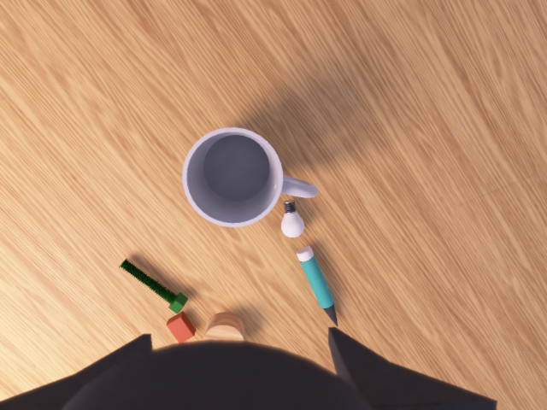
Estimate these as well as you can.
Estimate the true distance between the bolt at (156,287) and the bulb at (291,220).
0.153 m
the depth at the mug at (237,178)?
0.330 m
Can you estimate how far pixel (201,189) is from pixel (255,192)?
0.066 m
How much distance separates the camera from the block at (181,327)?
0.345 m
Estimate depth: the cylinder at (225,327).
0.335 m
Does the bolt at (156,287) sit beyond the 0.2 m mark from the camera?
yes
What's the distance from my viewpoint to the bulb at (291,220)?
0.325 m
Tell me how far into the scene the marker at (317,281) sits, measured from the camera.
0.344 m
